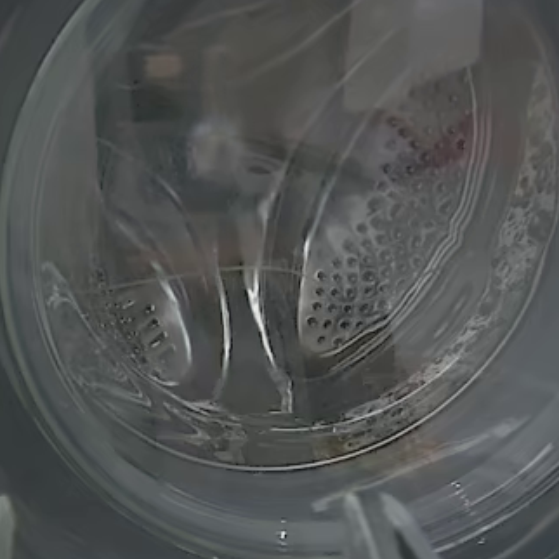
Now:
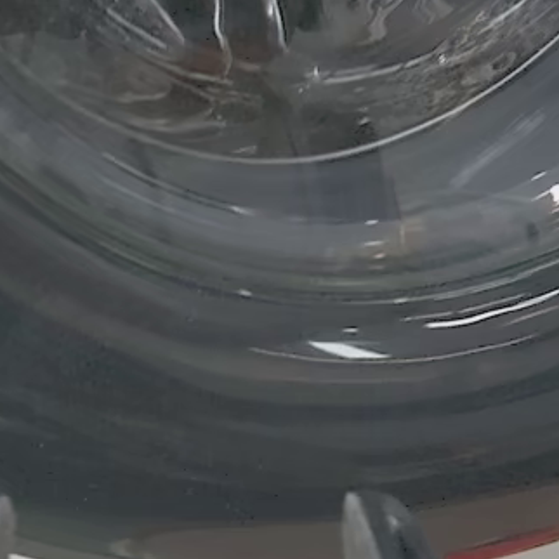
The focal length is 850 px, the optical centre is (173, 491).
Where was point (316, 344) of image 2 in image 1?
out of view
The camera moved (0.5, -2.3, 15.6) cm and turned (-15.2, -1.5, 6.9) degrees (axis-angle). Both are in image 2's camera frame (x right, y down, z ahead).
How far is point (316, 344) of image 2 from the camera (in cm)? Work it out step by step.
Match in image 1: out of view, so can't triangulate
Depth by eye ≈ 25.6 cm
